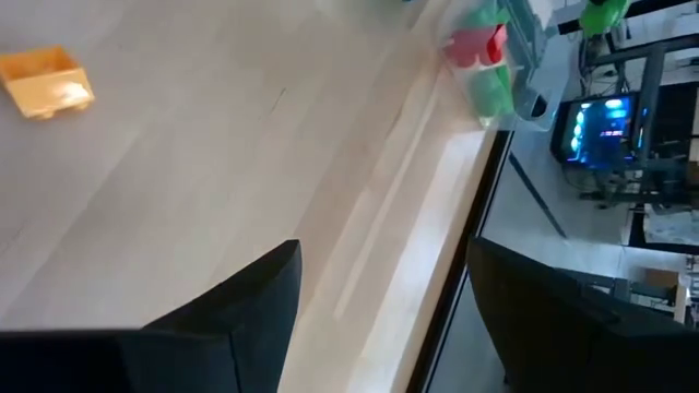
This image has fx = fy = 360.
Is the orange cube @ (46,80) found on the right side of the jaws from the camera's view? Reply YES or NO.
NO

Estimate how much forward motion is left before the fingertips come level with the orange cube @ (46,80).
Measured along the approach axis, the fingertips are short of the orange cube @ (46,80) by 8.6 cm.

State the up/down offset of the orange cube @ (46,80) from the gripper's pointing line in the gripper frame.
To line the gripper up with the orange cube @ (46,80) in its own frame, it must move 4.8 cm up.

